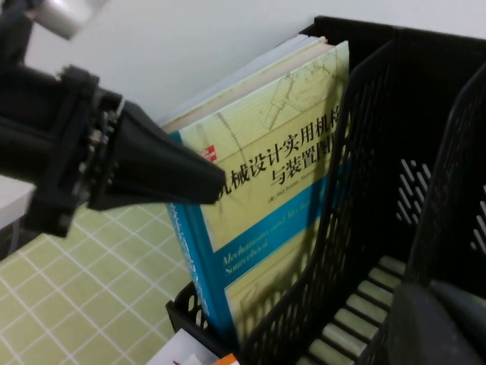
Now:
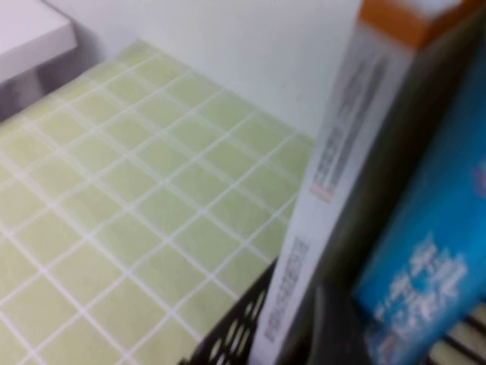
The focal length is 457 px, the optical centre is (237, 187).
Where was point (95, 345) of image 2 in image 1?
[135, 331]
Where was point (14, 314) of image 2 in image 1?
[89, 317]
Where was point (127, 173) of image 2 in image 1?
[158, 231]
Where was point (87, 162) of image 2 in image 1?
[133, 226]
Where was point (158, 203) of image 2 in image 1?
[176, 248]
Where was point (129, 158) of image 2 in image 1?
[159, 222]
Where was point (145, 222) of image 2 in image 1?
[167, 260]
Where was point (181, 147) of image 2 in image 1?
hidden
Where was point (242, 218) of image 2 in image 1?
hidden
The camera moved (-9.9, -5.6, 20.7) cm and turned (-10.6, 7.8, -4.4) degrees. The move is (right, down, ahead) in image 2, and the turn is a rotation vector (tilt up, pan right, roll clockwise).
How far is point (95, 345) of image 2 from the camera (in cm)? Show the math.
Same point in image 1: (135, 331)
Lens distortion: small
With the camera's turn undone = (135, 331) rotated by (10.6, -7.8, 4.4) degrees = (65, 236)
Shift in y = 236 − 345 = -109 px
Pixels from centre = 236 − 187 = 49 px
Depth = (focal length × move down − pixels from centre × move ahead) ÷ shift = (457 × (-5.6) − 49 × 20.7) ÷ (-109) = (-2559.2 − 1014.3) ÷ (-109) = -3573.5 ÷ (-109) = 32.8 cm
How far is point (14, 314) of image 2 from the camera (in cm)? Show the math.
Same point in image 1: (89, 317)
Lens distortion: small
With the camera's turn undone = (89, 317) rotated by (10.6, -7.8, 4.4) degrees = (16, 220)
Shift in y = 220 − 314 = -94 px
Pixels from centre = 220 − 187 = 33 px
Depth = (focal length × move down − pixels from centre × move ahead) ÷ shift = (457 × (-5.6) − 33 × 20.7) ÷ (-94) = (-2559.2 − 683.1) ÷ (-94) = -3242.3 ÷ (-94) = 34.5 cm
